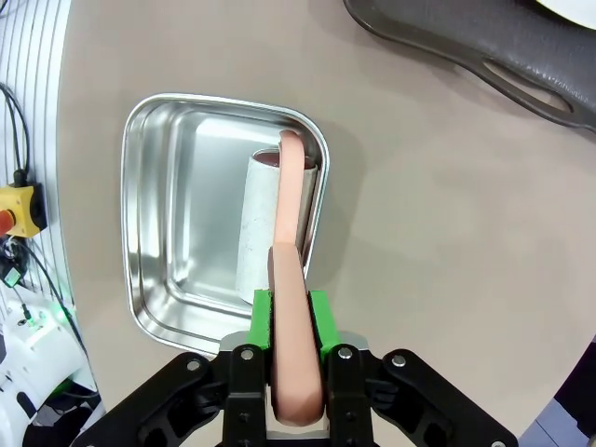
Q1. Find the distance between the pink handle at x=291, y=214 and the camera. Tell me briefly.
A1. The pink handle at x=291, y=214 sits 182 mm from the camera.

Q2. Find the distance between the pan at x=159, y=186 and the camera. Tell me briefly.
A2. The pan at x=159, y=186 sits 240 mm from the camera.

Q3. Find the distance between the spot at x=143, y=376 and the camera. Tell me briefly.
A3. The spot at x=143, y=376 sits 344 mm from the camera.

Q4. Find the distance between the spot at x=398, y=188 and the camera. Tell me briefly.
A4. The spot at x=398, y=188 sits 238 mm from the camera.

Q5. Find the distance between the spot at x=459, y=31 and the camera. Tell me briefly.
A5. The spot at x=459, y=31 sits 187 mm from the camera.

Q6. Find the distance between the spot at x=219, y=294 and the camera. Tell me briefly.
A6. The spot at x=219, y=294 sits 285 mm from the camera.

